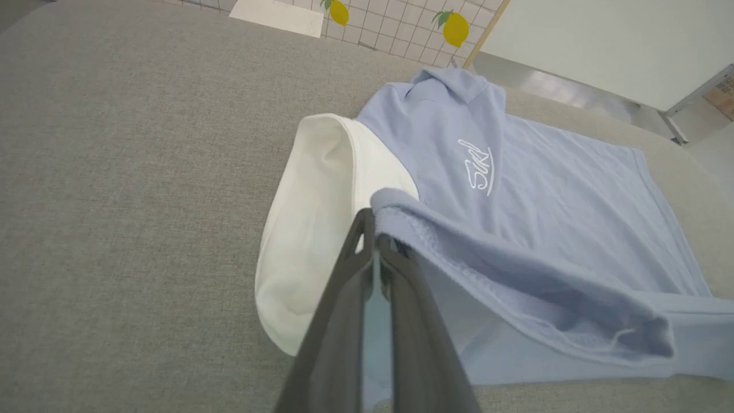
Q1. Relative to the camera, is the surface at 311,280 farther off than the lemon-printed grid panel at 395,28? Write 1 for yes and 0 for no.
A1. 0

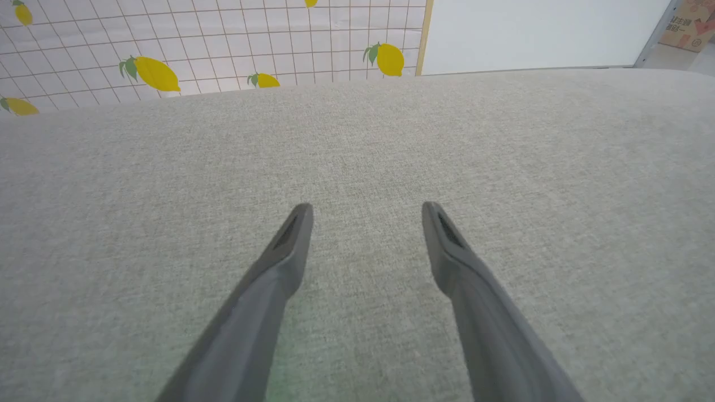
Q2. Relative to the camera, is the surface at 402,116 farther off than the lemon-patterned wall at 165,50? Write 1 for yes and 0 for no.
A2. 0

